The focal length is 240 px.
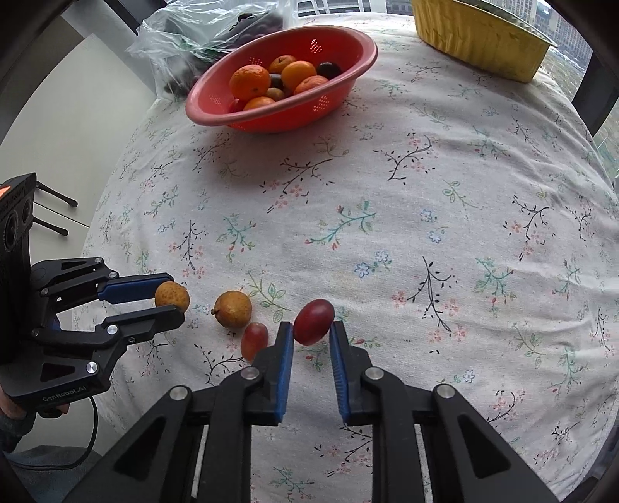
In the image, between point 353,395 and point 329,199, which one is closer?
point 353,395

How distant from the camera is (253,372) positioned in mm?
79

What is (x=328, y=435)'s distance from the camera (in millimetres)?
132

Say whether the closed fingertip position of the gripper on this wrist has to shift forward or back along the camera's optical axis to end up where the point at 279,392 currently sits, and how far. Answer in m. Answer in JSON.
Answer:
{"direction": "back", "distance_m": 0.055}

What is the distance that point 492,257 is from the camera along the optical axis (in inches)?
5.11

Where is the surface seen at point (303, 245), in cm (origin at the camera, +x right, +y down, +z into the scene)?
(-0.5, -1.6, 16.5)

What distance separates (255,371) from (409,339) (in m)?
0.10

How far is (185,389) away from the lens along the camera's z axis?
0.07 meters

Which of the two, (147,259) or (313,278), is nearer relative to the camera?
(313,278)

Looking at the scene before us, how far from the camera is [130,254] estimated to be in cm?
21.6

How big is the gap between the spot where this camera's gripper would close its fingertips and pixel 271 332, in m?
0.04

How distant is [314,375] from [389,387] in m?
0.08

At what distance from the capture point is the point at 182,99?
0.921 ft

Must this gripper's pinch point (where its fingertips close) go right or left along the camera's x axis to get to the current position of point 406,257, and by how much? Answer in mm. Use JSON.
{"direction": "right", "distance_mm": 61}

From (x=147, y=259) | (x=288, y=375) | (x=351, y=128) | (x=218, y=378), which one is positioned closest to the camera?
(x=288, y=375)

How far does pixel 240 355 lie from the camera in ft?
0.52

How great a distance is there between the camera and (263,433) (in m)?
0.14

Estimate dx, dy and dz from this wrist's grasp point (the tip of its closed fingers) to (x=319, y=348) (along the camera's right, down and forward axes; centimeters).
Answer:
(0.5, 1.5, 1.8)

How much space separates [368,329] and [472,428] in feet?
0.31

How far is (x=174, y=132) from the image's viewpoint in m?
0.26

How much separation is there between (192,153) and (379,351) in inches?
10.75

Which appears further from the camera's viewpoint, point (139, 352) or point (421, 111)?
point (139, 352)

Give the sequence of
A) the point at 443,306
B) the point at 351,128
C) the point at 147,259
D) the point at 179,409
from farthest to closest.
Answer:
the point at 147,259
the point at 351,128
the point at 443,306
the point at 179,409

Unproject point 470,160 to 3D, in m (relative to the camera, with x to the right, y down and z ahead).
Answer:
(0.131, -0.088, 0.148)

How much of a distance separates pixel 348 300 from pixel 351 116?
16.6 centimetres

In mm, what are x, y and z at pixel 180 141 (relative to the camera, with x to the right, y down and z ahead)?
(-169, -165, 242)

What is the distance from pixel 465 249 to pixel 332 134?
0.475 feet
